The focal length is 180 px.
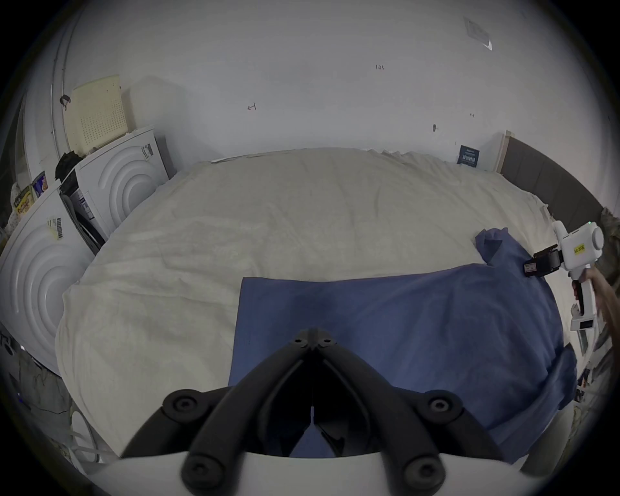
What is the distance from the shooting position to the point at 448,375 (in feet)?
0.472

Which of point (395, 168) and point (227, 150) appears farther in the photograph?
point (227, 150)

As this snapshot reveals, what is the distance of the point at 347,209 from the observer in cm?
39.0

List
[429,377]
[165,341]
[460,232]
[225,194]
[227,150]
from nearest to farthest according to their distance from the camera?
[429,377] < [165,341] < [460,232] < [225,194] < [227,150]

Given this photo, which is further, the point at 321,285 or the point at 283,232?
the point at 283,232

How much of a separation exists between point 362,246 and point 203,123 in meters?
1.090

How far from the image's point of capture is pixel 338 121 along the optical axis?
0.774 metres

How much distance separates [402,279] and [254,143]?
0.979m

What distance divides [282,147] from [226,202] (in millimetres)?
609

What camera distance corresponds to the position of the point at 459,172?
619 mm

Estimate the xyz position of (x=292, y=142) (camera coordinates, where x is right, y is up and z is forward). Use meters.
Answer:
(-0.092, 0.557, 0.863)

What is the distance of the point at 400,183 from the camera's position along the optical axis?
0.492 meters

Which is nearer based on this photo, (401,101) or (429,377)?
(429,377)

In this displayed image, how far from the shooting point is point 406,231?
332mm

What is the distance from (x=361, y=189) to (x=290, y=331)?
393 mm

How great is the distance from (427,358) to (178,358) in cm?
31.3

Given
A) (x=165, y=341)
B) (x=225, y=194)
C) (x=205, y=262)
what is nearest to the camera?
(x=165, y=341)

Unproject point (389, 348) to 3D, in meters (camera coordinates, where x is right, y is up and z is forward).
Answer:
(0.093, -0.117, 0.182)

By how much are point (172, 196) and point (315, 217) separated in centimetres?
55.6

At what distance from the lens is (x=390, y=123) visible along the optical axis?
29.45 inches

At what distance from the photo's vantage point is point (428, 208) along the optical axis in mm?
389

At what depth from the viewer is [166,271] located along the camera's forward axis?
0.278m

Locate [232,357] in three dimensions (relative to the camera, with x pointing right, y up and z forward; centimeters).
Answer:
(-9.2, -12.9, 18.2)
